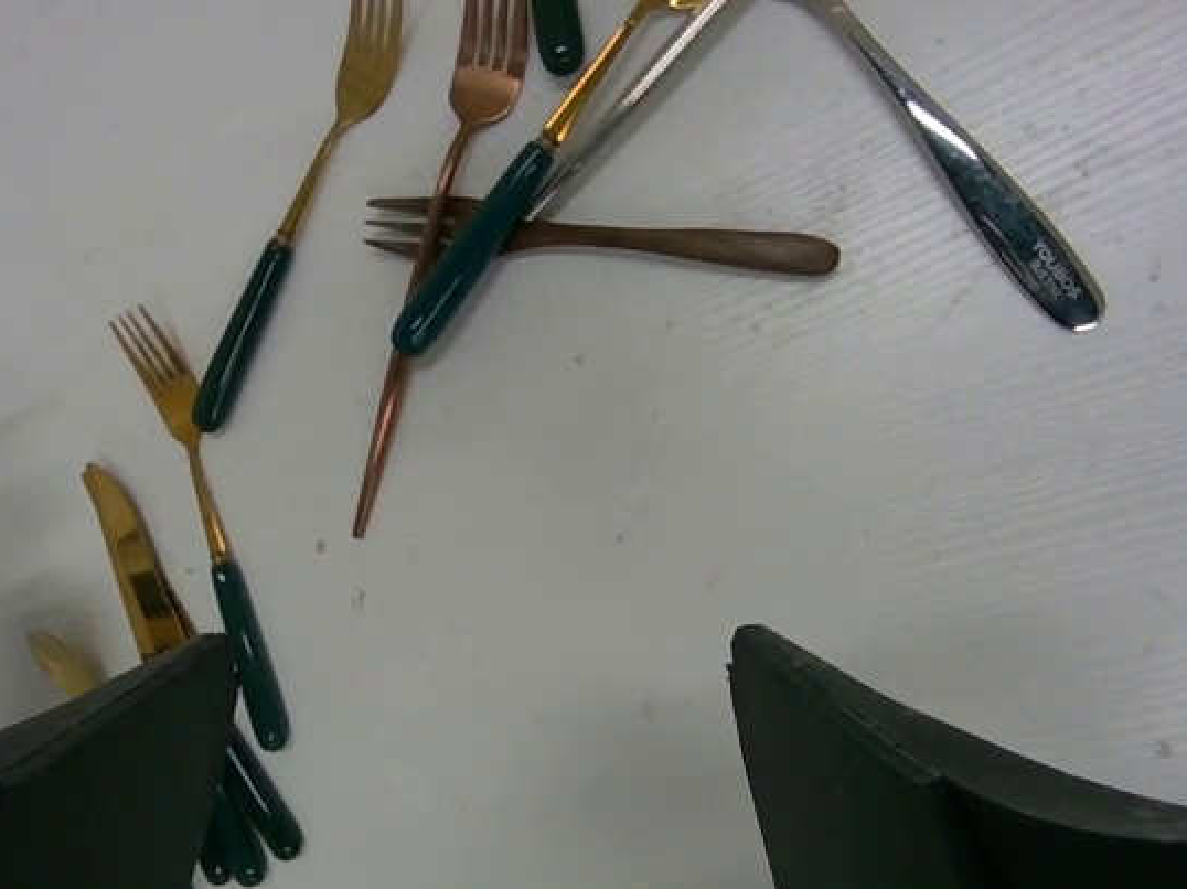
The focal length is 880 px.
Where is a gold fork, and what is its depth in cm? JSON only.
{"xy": [151, 354], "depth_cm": 37.1}
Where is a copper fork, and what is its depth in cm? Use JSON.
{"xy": [490, 67], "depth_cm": 29.8}
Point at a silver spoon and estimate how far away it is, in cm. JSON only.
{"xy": [1009, 221], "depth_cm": 24.1}
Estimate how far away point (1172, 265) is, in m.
0.231
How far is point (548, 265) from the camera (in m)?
0.300
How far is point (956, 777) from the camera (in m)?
0.080
